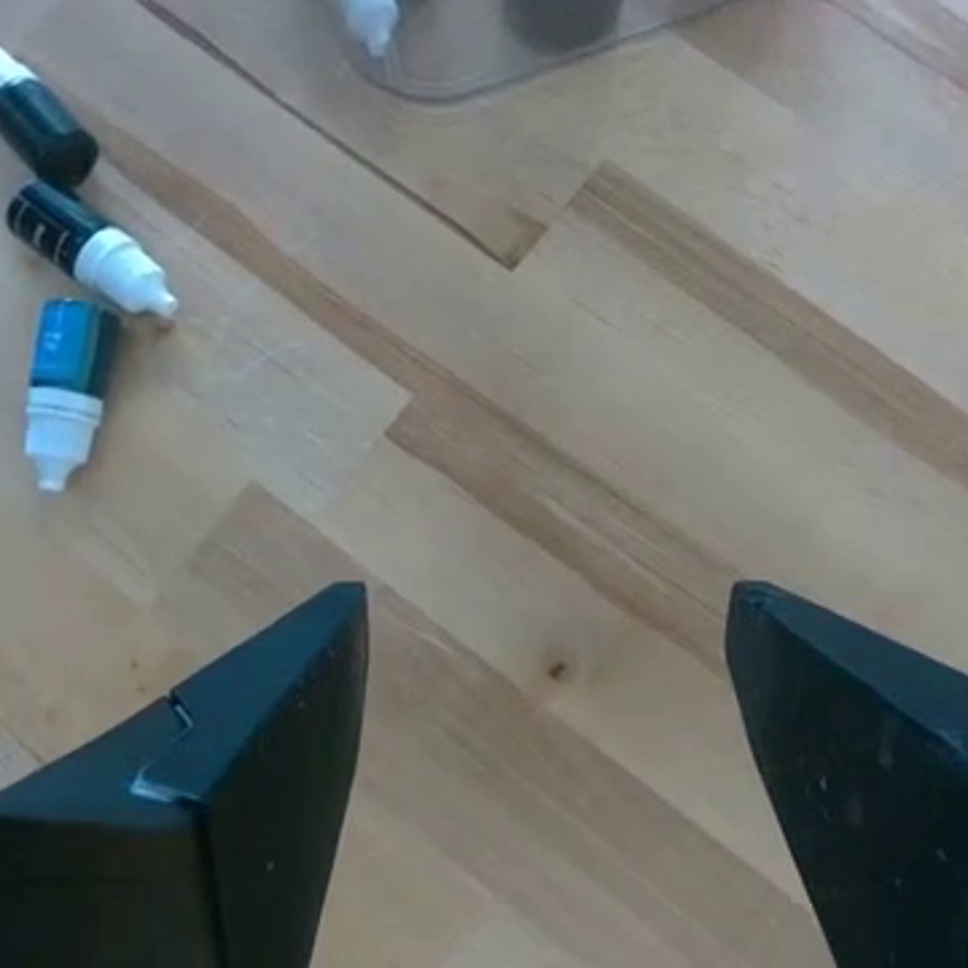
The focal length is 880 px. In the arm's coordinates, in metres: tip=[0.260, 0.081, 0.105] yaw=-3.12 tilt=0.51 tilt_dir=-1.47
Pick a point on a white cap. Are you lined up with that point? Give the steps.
White cap: at (63, 412)
Going straight down, the gripper lands at: (551, 623)
Gap right in the picture ~ -0.122 m
Gap up in the picture ~ 0.053 m
Picture right, in the arm's axes = (cos(yaw), sin(yaw)) = (cos(-3.12), sin(-3.12)) = (-1.000, -0.022)
Picture up, in the arm's axes = (-sin(yaw), cos(yaw)) = (0.022, -1.000)
Move = gap right * picture right + gap up * picture up = -0.122 * (-1.000, -0.022) + 0.053 * (0.022, -1.000) = (0.123, -0.050) m
New position = tip + move = (0.260, 0.081) + (0.123, -0.050) = (0.383, 0.031) m
Distance to move = sqrt(0.123**2 + (-0.050)**2) = 0.133 m
Lined up (within 0.02 m)? 0.133 >= 0.02, so no
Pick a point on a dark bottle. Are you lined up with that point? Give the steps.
Dark bottle: at (38, 125)
Going straight down, the gripper lands at: (551, 623)
Gap right in the picture ~ -0.133 m
Gap up in the picture ~ 0.130 m
Picture right, in the arm's axes = (cos(yaw), sin(yaw)) = (cos(-3.12), sin(-3.12)) = (-1.000, -0.022)
Picture up, in the arm's axes = (-sin(yaw), cos(yaw)) = (0.022, -1.000)
Move = gap right * picture right + gap up * picture up = -0.133 * (-1.000, -0.022) + 0.130 * (0.022, -1.000) = (0.136, -0.127) m
New position = tip + move = (0.260, 0.081) + (0.136, -0.127) = (0.396, -0.046) m
Distance to move = sqrt(0.136**2 + (-0.127)**2) = 0.186 m
Lined up (within 0.02 m)? 0.186 >= 0.02, so no
